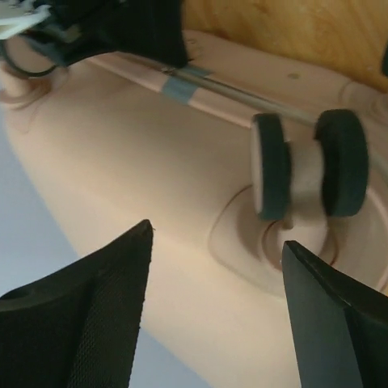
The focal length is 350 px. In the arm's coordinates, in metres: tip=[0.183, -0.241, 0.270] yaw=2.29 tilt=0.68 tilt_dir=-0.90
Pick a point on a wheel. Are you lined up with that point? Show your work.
Wheel: pixel (309, 165)
Spot straight below the gripper: (279, 178)
Error right in the image ≈ 0.007 m
Error up in the image ≈ 0.000 m
Image right, in the arm's axes = (cos(yaw), sin(yaw)) = (cos(2.29), sin(2.29)) = (-0.659, 0.752)
Image up, in the arm's axes = (-sin(yaw), cos(yaw)) = (-0.752, -0.659)
Move = error right × image right + error up × image up = 0.007 × (-0.659, 0.752) + 0.000 × (-0.752, -0.659) = (-0.005, 0.005) m
Goal = tip + move = (0.183, -0.241) + (-0.005, 0.005) = (0.178, -0.236) m
Length of the move = √((-0.005)² + 0.005²) = 0.007 m
Lined up (within 0.02 m)? 0.007 < 0.02, so yes
